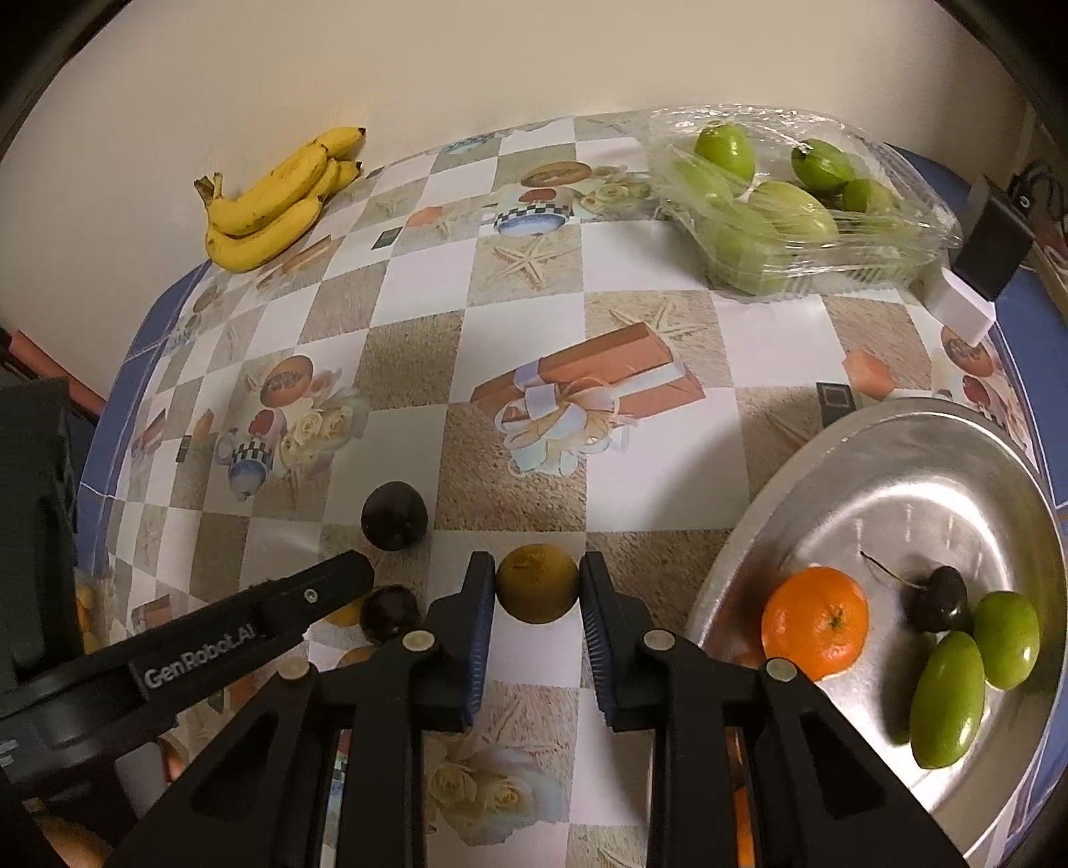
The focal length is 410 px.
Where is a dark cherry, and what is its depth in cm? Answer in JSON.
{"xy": [394, 511], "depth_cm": 16.0}
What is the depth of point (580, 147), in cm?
26.2
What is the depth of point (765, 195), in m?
0.16
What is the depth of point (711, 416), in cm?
16.3
